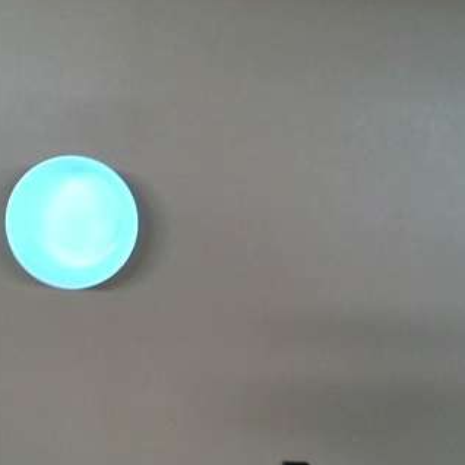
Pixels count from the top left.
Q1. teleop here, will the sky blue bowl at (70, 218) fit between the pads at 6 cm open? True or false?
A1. false

